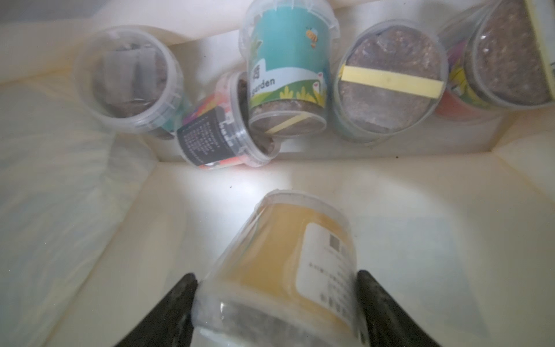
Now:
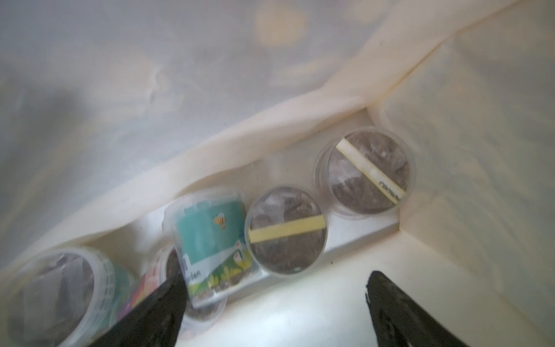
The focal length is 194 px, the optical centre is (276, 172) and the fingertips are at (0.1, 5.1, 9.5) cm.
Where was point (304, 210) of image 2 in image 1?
[422, 68]
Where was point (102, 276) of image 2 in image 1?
[174, 74]
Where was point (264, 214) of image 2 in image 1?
[370, 52]
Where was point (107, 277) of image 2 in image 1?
[178, 78]
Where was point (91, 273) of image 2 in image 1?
[165, 65]
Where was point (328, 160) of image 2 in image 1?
[491, 12]
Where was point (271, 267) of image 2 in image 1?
[352, 116]
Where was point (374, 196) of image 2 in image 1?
[529, 81]
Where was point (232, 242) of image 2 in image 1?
[316, 69]
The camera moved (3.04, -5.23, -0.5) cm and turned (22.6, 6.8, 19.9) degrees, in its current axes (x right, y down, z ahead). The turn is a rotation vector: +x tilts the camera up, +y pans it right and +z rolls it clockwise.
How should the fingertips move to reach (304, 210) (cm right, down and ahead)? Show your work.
Match in image 1: (422, 68)
Lens distortion: small, but non-square pixels can throw off triangulation
Depth by eye ≈ 13.4 cm
Right of the camera = (x - centre x) * depth / focal length = (304 - 276) * 13.4 / 194 = 1.9 cm
Down from the camera = (y - centre y) * depth / focal length = (210 - 172) * 13.4 / 194 = 2.6 cm
Offset = (right, down, depth) - fingertips = (1.9, 2.6, 13.4) - (0.1, 5.1, 9.5) = (1.8, -2.5, 3.9) cm
Is that point where the fingertips would close? no
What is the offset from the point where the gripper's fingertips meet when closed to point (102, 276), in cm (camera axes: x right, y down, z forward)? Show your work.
Match in image 1: (174, 74)
Lens distortion: small, but non-square pixels can throw off triangulation
Depth by eye ≈ 14.8 cm
Right of the camera ≈ -13.3 cm
Down from the camera ≈ 7.4 cm
Offset = (right, down, depth) - fingertips = (-13.3, 7.4, 14.8) - (0.1, 5.1, 9.5) = (-13.4, 2.3, 5.3) cm
Is that point where the fingertips would close? no
